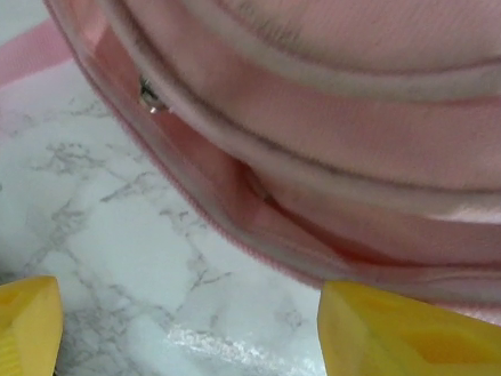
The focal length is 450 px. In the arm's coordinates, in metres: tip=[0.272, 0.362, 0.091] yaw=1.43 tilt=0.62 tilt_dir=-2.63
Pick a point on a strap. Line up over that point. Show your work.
Strap: at (37, 50)
Going straight down, the gripper lands at: (275, 237)
Offset right in the picture ≈ -0.109 m
Offset up in the picture ≈ 0.077 m
Picture right, in the arm's axes = (cos(yaw), sin(yaw)) = (cos(1.43), sin(1.43)) = (0.140, 0.990)
Picture up, in the arm's axes = (-sin(yaw), cos(yaw)) = (-0.990, 0.140)
Move = offset right · picture right + offset up · picture up = -0.109 · (0.140, 0.990) + 0.077 · (-0.990, 0.140) = (-0.091, -0.097) m
Goal = tip + move = (0.272, 0.362) + (-0.091, -0.097) = (0.181, 0.265) m
Distance to move = √((-0.091)² + (-0.097)²) = 0.133 m
Lined up before the move (within 0.02 m)? 0.133 ≥ 0.02, so no
